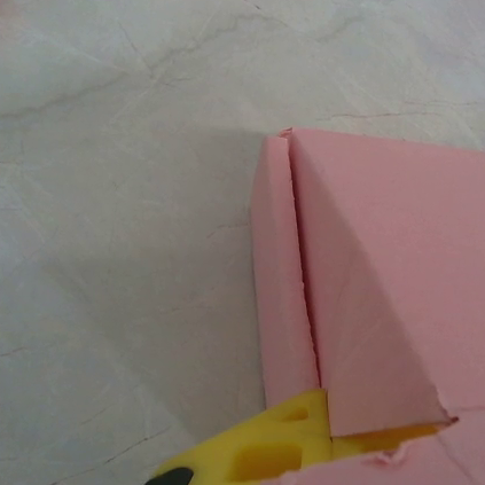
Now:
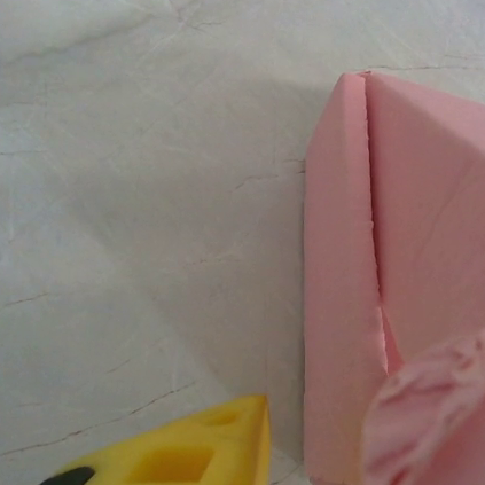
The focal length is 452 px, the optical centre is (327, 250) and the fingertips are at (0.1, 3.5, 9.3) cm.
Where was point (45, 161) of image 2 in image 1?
[21, 218]
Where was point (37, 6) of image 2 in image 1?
[15, 68]
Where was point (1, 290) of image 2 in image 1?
out of view
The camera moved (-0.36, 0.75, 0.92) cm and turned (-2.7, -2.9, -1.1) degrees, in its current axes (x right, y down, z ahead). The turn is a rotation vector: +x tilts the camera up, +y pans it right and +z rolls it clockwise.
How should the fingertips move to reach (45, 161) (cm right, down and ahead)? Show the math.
Match in image 1: (21, 218)
Lens distortion: small
Without the rotation = (21, 218) rotated by (2.7, 2.9, 1.1) degrees = (53, 192)
Parallax in y = 192 - 161 = 31 px
Pixels from centre = 192 - 250 = -58 px
Depth = (focal length · move down - pixels from centre · move ahead) / parallax = (452 · 0.75 - (-58) · 0.92) / 31 = (339 - (-53.36)) / 31 = 392.36 / 31 = 12.7 cm
Right of the camera = (x - centre x) · depth / focal length = (45 - 327) · 12.7 / 452 = -7.9 cm
Down from the camera = (y - centre y) · depth / focal length = (161 - 250) · 12.7 / 452 = -2.5 cm
From the fingertips = (right, down, depth) - fingertips = (-7.9, -2.5, 12.7) - (0.1, 3.5, 9.3) = (-8.0, -6.0, 3.4) cm
Between the fingers? no
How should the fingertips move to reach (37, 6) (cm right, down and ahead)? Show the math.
Match in image 1: (15, 68)
Lens distortion: small
Without the rotation = (15, 68) rotated by (2.7, 2.9, 1.1) degrees = (45, 44)
Parallax in y = 44 - 6 = 38 px
Pixels from centre = 44 - 250 = -206 px
Depth = (focal length · move down - pixels from centre · move ahead) / parallax = (452 · 0.75 - (-206) · 0.92) / 38 = (339 - (-189.52)) / 38 = 528.52 / 38 = 13.9 cm
Right of the camera = (x - centre x) · depth / focal length = (37 - 327) · 13.9 / 452 = -8.9 cm
Down from the camera = (y - centre y) · depth / focal length = (6 - 250) · 13.9 / 452 = -7.5 cm
From the fingertips = (right, down, depth) - fingertips = (-8.9, -7.5, 13.9) - (0.1, 3.5, 9.3) = (-9.0, -11.0, 4.6) cm
Between the fingers? no
